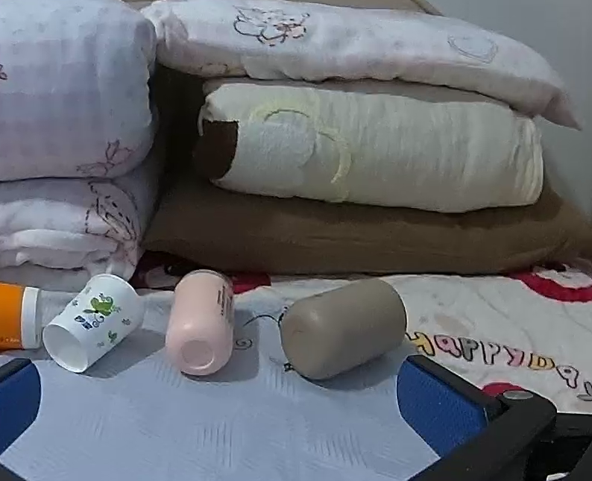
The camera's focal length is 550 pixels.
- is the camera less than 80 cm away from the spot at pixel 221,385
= yes
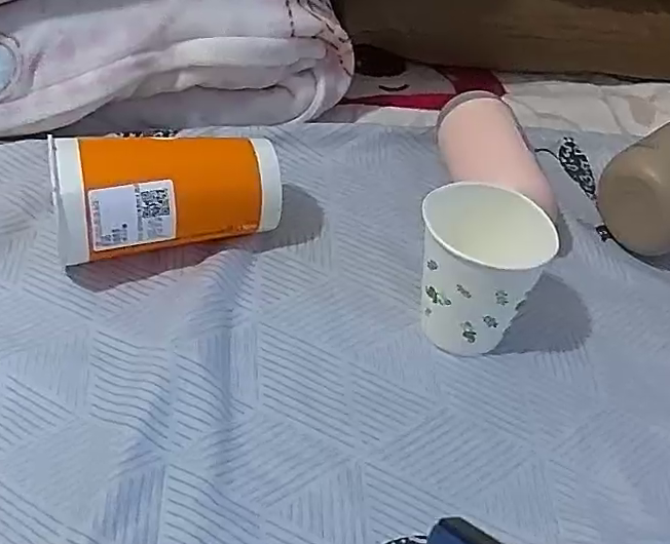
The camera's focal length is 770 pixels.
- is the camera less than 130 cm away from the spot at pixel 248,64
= yes
